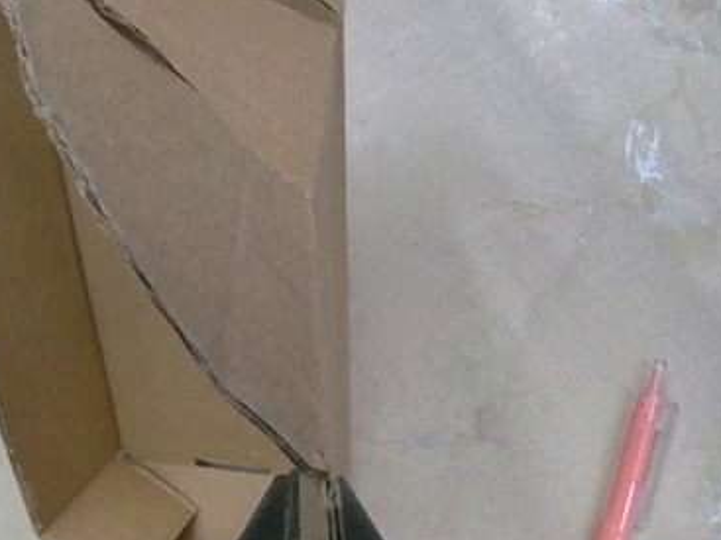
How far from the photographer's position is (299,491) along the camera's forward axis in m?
0.129

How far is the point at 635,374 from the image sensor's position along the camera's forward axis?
1.008 feet

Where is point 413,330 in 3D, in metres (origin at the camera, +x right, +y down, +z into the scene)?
(0.020, 0.023, 0.322)

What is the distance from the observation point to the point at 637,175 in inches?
12.63

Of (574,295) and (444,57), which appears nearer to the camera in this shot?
(574,295)

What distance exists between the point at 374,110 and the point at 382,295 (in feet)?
0.241

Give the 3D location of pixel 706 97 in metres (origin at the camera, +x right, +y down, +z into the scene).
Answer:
(0.127, -0.063, 0.323)

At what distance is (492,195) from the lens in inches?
12.89

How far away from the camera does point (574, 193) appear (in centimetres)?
32.3

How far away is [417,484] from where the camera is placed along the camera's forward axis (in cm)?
31.0

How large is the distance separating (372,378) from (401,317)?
0.084 feet

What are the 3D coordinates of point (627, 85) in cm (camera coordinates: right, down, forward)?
(10.0, -6.9, 32.8)

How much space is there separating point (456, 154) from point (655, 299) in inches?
3.58

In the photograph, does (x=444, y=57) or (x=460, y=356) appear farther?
(x=444, y=57)

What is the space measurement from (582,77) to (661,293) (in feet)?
0.286

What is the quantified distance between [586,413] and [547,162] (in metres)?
0.095

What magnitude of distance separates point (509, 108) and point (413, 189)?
48mm

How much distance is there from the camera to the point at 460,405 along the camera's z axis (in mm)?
314

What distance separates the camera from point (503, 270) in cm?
32.1

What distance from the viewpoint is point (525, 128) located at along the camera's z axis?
0.331 meters
